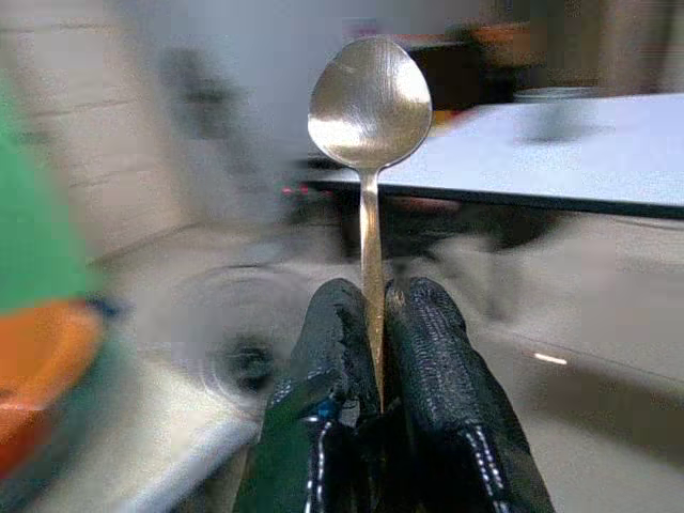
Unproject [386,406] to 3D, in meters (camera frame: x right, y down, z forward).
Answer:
(0.007, 0.025, 0.070)

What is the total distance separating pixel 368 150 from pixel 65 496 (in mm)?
265

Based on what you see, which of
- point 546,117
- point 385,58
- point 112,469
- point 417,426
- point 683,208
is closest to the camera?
point 417,426

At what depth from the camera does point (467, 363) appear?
65 millimetres

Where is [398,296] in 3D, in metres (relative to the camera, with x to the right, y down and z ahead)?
(0.011, 0.009, 0.086)

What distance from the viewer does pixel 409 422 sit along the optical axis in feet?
0.207

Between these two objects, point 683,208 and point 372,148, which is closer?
point 372,148

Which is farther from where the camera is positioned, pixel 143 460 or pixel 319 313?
pixel 143 460

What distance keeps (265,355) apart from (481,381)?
2.802 ft

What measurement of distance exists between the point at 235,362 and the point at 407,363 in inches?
33.04

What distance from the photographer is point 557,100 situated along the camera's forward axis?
772 mm

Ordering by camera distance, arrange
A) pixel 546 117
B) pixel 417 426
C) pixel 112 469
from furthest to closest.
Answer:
pixel 546 117
pixel 112 469
pixel 417 426

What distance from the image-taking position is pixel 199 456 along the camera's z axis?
271mm

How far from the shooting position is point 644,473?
865 mm

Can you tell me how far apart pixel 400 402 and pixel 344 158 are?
3.04 inches

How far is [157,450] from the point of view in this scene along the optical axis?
0.279 m

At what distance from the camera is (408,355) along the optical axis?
0.068 meters

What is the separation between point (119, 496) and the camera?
25.0cm

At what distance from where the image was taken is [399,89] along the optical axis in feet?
0.410

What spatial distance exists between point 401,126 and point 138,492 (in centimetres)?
25.6

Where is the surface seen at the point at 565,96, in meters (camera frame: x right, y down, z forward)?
(0.405, -0.282, 0.778)

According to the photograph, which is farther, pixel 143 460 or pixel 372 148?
pixel 143 460
